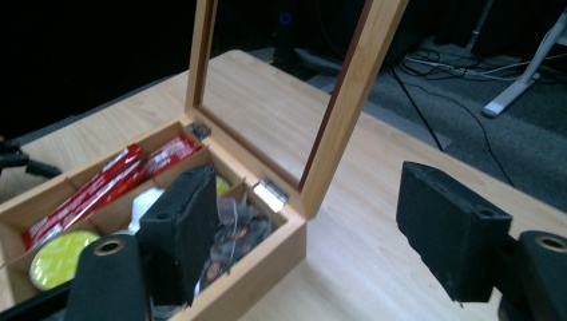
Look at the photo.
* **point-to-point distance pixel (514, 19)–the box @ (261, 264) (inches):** 80.3
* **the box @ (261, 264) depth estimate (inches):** 9.7
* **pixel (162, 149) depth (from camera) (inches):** 14.3
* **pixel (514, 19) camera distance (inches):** 62.2
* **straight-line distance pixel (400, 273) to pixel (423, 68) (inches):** 67.2
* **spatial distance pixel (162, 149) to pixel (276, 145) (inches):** 6.1
